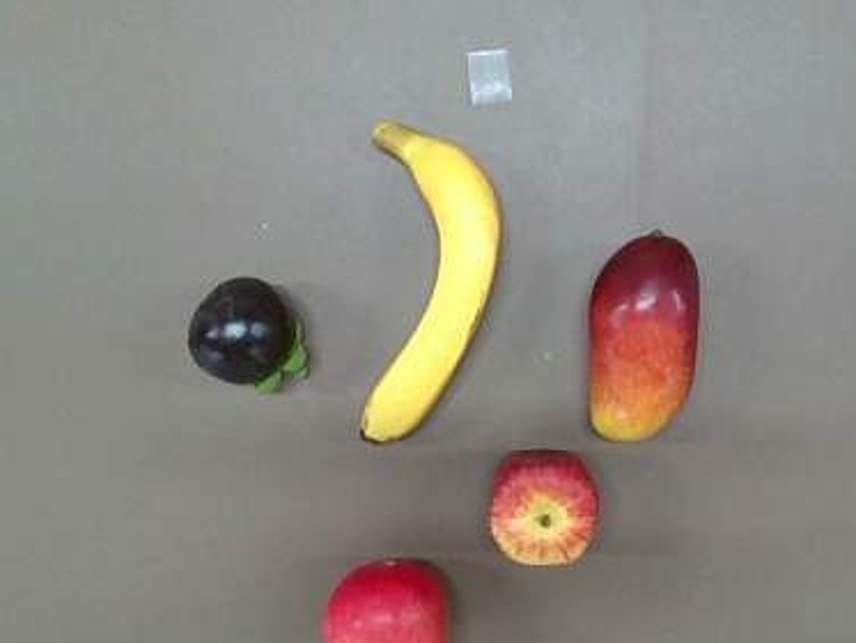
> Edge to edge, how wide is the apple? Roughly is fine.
To grasp the apple, the gripper must open about 6 centimetres.
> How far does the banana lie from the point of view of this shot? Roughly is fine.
The estimated depth of the banana from the camera is 52 centimetres.
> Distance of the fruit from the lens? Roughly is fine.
The fruit sits 52 centimetres from the camera.
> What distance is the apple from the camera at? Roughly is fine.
From the lens, the apple is about 51 centimetres away.
